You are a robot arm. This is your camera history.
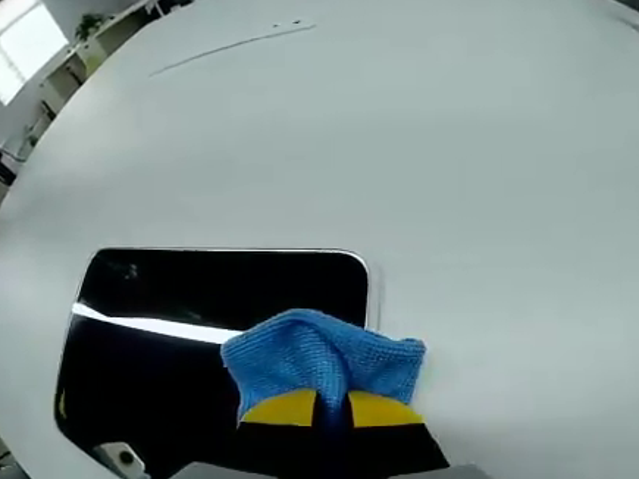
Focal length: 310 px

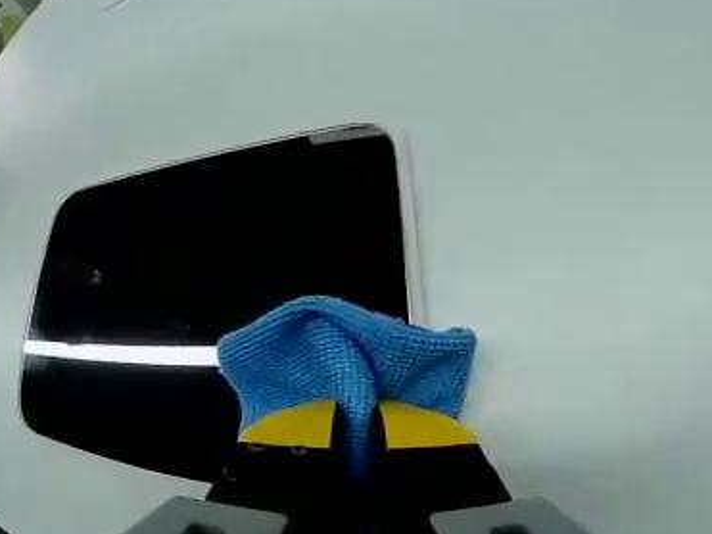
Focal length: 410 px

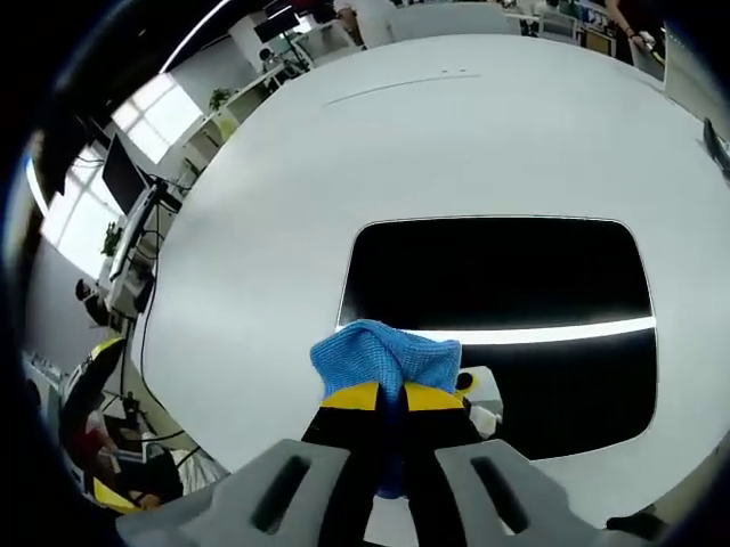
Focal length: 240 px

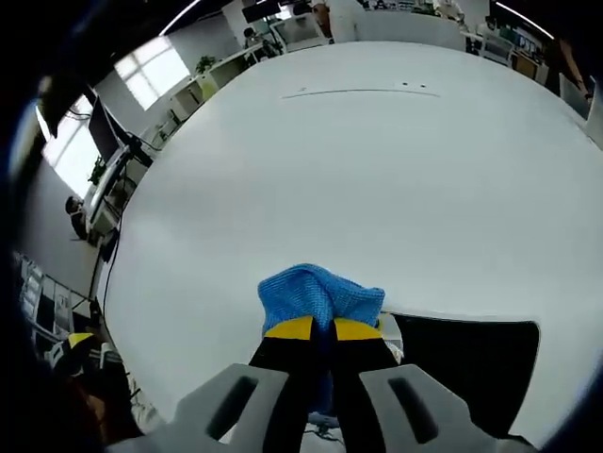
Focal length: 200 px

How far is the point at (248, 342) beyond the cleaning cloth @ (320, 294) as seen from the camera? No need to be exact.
0.03 m
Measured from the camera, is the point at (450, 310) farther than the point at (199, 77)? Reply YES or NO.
NO
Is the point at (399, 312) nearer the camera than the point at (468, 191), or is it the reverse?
the point at (399, 312)
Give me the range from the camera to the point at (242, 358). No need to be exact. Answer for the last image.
0.13 m
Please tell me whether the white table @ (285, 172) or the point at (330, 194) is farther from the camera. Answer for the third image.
the white table @ (285, 172)
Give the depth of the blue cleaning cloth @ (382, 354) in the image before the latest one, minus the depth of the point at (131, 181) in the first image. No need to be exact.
-0.14 m
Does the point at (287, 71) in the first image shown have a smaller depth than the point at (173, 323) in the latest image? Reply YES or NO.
NO
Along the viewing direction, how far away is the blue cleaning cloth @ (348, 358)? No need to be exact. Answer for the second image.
0.11 m
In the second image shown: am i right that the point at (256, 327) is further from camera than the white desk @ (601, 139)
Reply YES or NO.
NO
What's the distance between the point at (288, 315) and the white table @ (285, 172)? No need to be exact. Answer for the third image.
0.20 m
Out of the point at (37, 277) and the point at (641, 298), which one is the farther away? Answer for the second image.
the point at (37, 277)
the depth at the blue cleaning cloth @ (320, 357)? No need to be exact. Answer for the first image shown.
0.10 m
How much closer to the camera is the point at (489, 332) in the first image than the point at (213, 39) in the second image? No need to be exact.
0.12 m
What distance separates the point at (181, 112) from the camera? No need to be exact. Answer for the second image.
0.22 m
